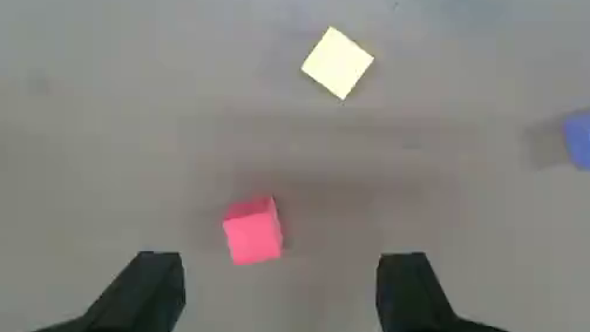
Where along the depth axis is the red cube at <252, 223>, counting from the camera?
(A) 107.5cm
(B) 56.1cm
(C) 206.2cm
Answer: B
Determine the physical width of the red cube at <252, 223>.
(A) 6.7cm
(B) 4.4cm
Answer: A
